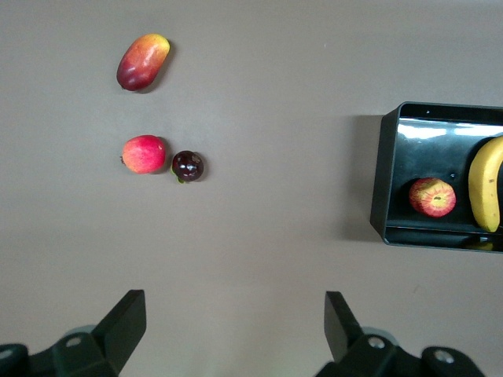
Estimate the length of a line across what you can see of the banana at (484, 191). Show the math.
Physical size ≈ 16.5 cm
Edge pixels: (482, 227), (487, 142)
Size in pixels = √((487 - 482)² + (227 - 142)²) = 85 px
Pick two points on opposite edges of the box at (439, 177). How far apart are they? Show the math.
Physical size ≈ 25.4 cm
Edge pixels: (435, 247), (445, 104)
Size in pixels = √((445 - 435)² + (247 - 104)²) = 143 px
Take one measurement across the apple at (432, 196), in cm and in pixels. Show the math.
Physical size ≈ 6.9 cm
Edge pixels: (425, 214), (439, 179)
Size in pixels = √((439 - 425)² + (214 - 179)²) = 38 px
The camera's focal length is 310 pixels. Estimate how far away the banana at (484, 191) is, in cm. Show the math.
Depth = focal length × physical size / size in pixels = 310 × 16.5 / 85 = 60.2 cm
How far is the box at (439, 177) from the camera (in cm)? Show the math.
Depth = focal length × physical size / size in pixels = 310 × 25.4 / 143 = 55.1 cm
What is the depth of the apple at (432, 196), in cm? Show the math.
Depth = focal length × physical size / size in pixels = 310 × 6.9 / 38 = 56.3 cm
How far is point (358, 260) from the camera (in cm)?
62.9
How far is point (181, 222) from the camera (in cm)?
64.0
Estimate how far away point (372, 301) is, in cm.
63.8
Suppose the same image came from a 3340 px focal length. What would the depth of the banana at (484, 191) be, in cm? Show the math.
Depth = focal length × physical size / size in pixels = 3340 × 16.5 / 85 = 648.4 cm
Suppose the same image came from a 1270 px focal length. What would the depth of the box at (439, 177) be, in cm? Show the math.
Depth = focal length × physical size / size in pixels = 1270 × 25.4 / 143 = 225.6 cm
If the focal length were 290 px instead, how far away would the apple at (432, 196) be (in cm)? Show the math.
Depth = focal length × physical size / size in pixels = 290 × 6.9 / 38 = 52.7 cm
